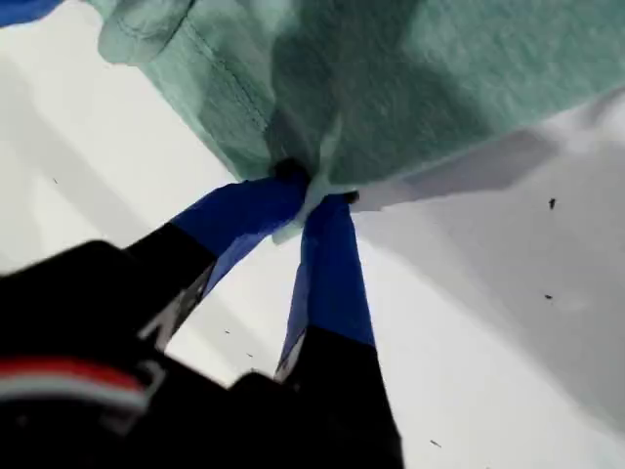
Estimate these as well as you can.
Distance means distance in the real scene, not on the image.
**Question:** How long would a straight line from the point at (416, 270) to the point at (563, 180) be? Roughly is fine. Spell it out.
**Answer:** Five centimetres.

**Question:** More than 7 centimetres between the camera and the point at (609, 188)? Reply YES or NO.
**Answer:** YES.

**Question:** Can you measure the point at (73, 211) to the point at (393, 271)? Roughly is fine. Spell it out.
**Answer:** Eighteen centimetres.

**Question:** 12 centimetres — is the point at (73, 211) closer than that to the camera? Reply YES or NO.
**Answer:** NO.

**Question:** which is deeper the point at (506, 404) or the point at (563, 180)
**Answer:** The point at (506, 404).

